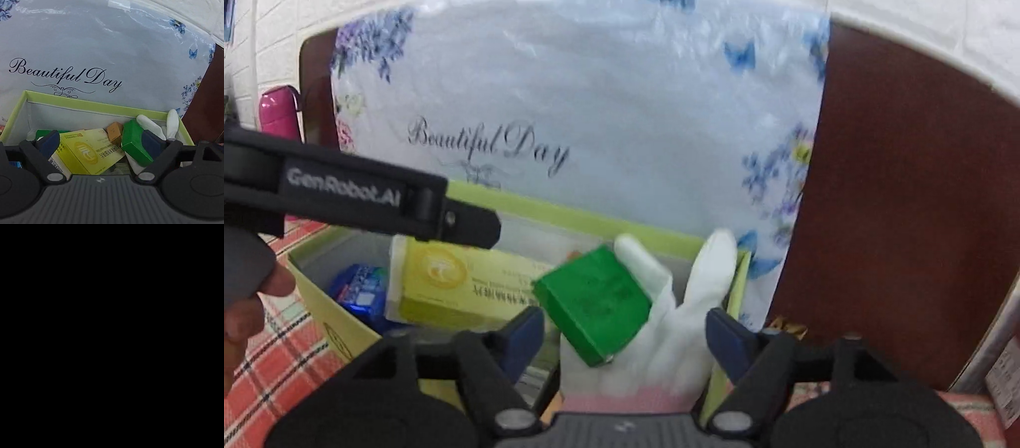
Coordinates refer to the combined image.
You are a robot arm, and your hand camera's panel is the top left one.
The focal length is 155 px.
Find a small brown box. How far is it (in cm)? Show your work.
Location: (114, 133)
Opposite edges: (112, 143), (115, 121)
Span in the image = sqrt((115 - 112)**2 + (143 - 121)**2) = 22 px
Real span ~ 3.8 cm
Depth = focal length * real span / span in the image = 155 * 3.8 / 22 = 26.8 cm
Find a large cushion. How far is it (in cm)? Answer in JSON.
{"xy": [82, 43], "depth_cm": 19.6}
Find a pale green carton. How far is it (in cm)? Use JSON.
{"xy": [69, 103], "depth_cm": 24.0}
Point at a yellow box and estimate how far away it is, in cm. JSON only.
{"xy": [90, 151], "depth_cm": 18.5}
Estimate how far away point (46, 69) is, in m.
0.211
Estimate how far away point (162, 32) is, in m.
0.194
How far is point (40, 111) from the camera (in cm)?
24.6
